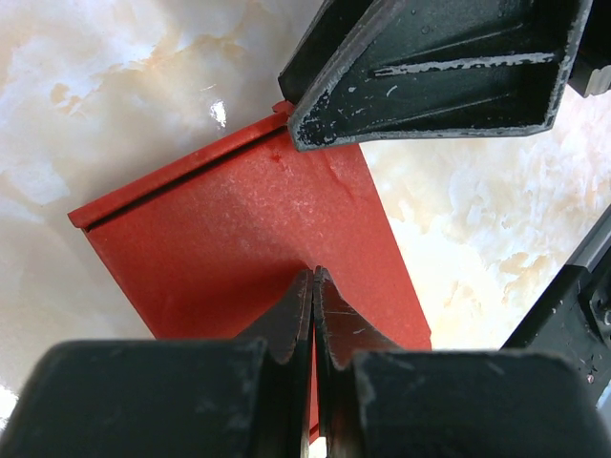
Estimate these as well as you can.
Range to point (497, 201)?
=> 0.239 m
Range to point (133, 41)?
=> 0.135 m
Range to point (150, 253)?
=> 0.122 m
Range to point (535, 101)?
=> 0.110 m
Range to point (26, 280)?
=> 0.128 m
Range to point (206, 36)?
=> 0.146 m
